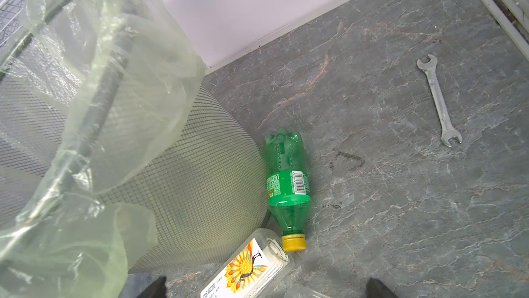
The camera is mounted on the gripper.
If this photo were flipped vertically, which side of the green bottle located at (288, 185) would the wrench located at (449, 133) appear on, left or right? Format: JSON
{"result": "right"}
Does moving the wrench located at (449, 133) a short way to the right in the image take it farther from the green bottle located at (288, 185)? Format: JSON
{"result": "yes"}
